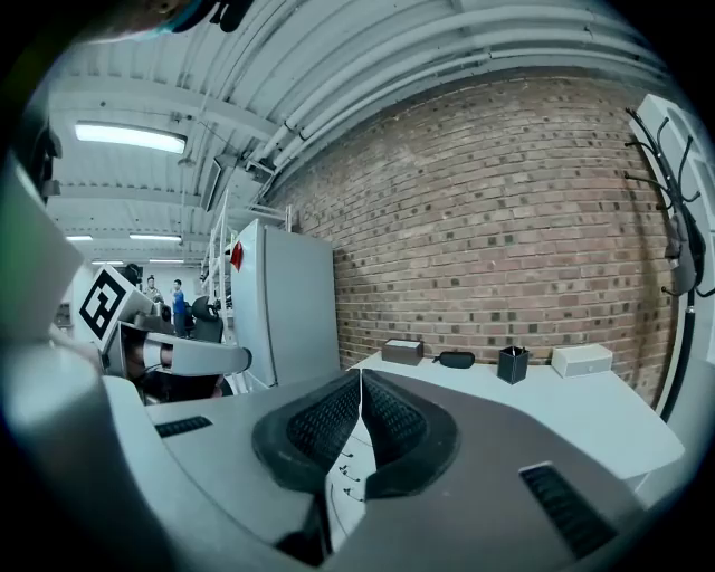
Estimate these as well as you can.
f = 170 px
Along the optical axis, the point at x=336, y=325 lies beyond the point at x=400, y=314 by 30.3cm.
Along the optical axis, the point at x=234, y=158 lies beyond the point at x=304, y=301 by 46.2cm.
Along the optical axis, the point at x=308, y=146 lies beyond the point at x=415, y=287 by 52.5cm.
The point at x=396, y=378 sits 9.6cm from the camera.
